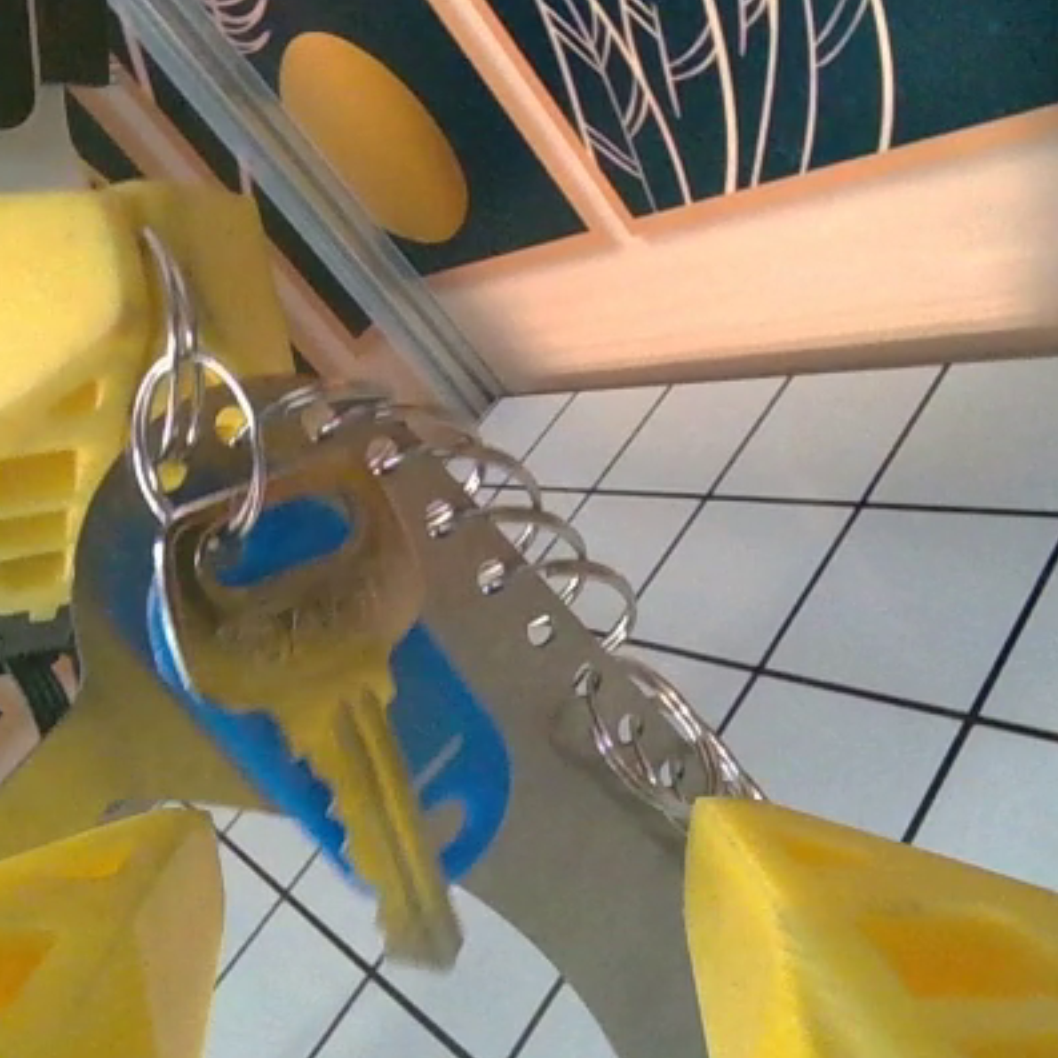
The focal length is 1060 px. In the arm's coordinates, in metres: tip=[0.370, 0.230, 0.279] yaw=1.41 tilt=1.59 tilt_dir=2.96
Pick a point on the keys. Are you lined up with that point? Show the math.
Keys: pixel (347, 699)
Spot straight below the gripper: below the image
Gap right in the image ≈ -0.006 m
Gap up in the image ≈ 0.018 m
Image right, in the arm's axes = (cos(yaw), sin(yaw)) = (cos(1.41), sin(1.41)) = (0.160, 0.987)
Image up, in the arm's axes = (-sin(yaw), cos(yaw)) = (-0.987, 0.160)
Move = gap right · image right + gap up · image up = -0.006 · (0.160, 0.987) + 0.018 · (-0.987, 0.160) = (-0.019, -0.003) m
Goal = tip + move = (0.370, 0.230) + (-0.019, -0.003) = (0.351, 0.227) m
Length of the move = √((-0.019)² + (-0.003)²) = 0.019 m
Lined up (within 0.02 m)? 0.019 < 0.02, so yes
